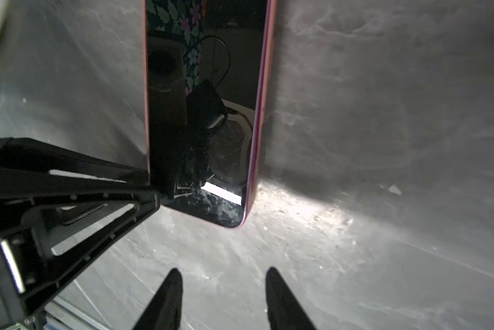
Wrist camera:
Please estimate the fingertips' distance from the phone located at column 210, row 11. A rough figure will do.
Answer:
It's 12 cm.
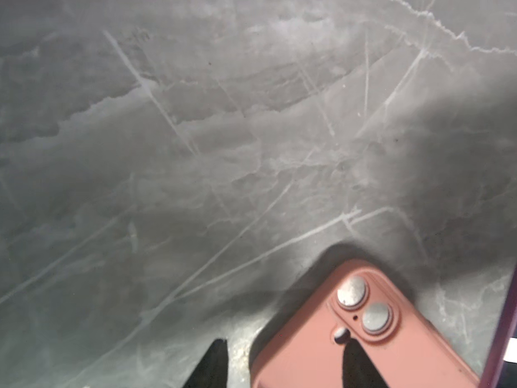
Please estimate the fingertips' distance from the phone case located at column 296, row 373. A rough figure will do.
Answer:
It's 4 cm.
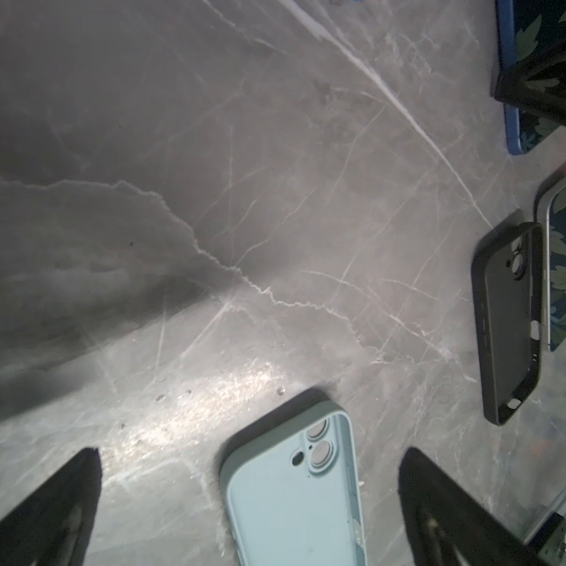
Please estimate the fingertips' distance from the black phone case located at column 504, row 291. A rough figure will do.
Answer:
It's 24 cm.
